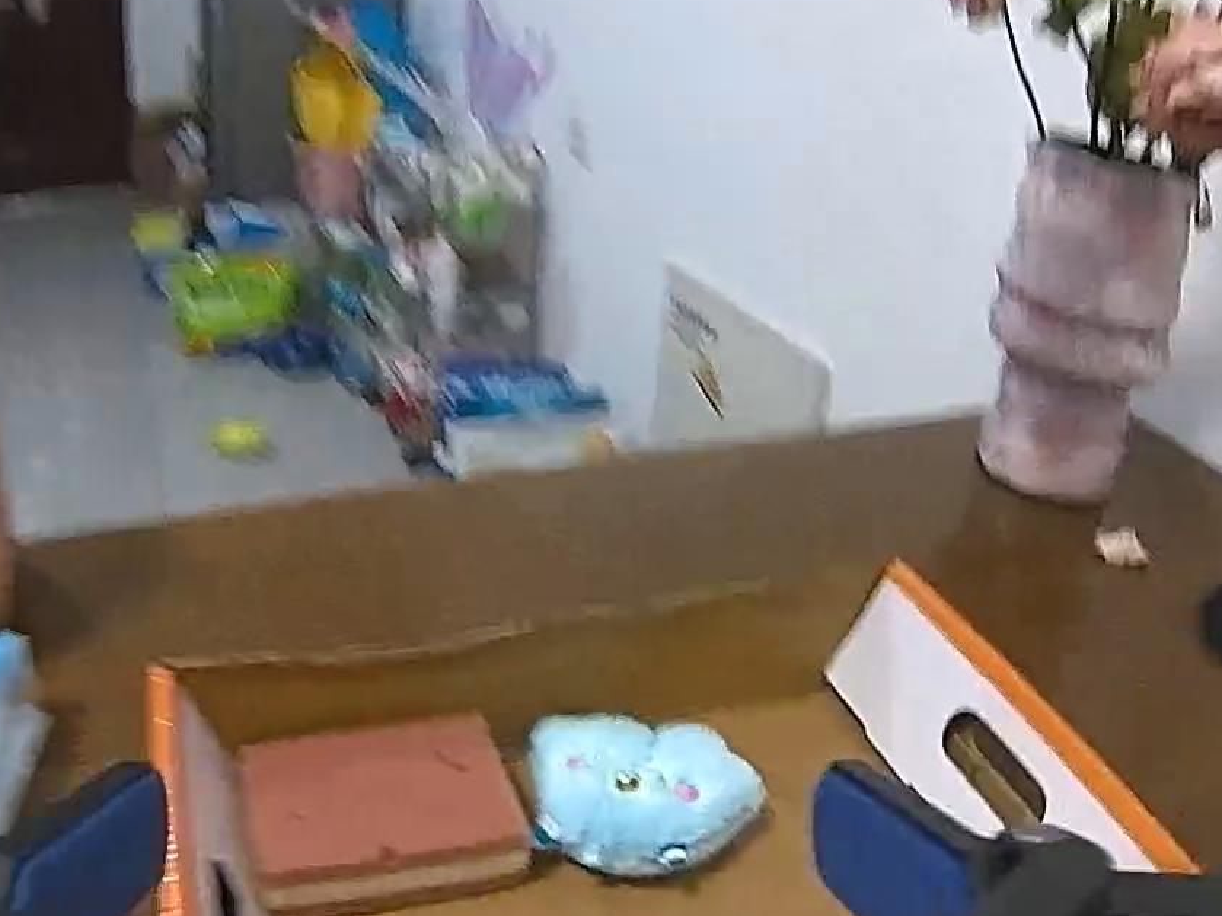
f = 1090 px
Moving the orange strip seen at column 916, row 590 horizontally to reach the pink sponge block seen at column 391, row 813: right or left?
Left.

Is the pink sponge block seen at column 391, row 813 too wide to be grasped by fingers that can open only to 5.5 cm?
Yes.

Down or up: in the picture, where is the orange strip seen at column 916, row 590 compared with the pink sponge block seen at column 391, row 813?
Up.

